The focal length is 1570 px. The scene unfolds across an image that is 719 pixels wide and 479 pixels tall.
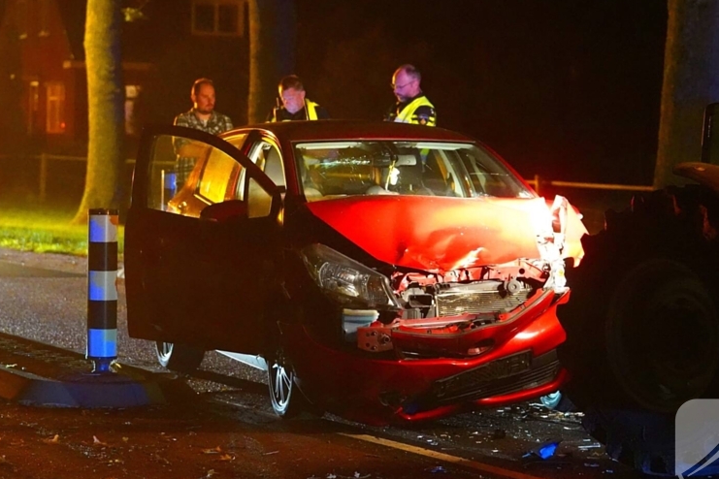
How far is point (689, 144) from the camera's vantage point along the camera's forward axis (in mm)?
14993

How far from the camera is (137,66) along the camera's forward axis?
5213cm

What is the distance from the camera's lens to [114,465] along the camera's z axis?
7354 mm

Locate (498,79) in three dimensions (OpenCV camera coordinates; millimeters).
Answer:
(3699, -4282, 41821)

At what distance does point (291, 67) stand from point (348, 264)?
1499 centimetres

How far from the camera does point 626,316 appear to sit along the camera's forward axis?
6616mm

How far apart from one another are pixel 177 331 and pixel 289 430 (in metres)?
1.35

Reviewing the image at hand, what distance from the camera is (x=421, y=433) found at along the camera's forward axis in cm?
822

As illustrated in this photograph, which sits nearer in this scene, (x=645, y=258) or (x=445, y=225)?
(x=645, y=258)

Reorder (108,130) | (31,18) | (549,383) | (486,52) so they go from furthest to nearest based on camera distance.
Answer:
(31,18) → (486,52) → (108,130) → (549,383)

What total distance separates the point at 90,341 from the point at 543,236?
9.17 ft

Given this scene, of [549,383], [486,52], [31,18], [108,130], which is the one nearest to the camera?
[549,383]

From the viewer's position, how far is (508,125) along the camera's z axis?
42.9m

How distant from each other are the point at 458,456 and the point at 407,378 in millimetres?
457

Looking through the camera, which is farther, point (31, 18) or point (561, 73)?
point (31, 18)

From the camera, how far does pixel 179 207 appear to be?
9852 millimetres

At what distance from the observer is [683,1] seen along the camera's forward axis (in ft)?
47.8

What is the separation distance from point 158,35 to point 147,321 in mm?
43470

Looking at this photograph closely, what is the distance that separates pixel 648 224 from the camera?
21.0 ft

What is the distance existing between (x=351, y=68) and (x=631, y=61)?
42.1 ft

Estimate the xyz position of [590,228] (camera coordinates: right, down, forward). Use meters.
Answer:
(3.31, -0.16, 22.47)

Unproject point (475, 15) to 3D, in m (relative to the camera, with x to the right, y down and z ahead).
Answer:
(3.51, -6.78, 47.34)

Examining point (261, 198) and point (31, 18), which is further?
point (31, 18)
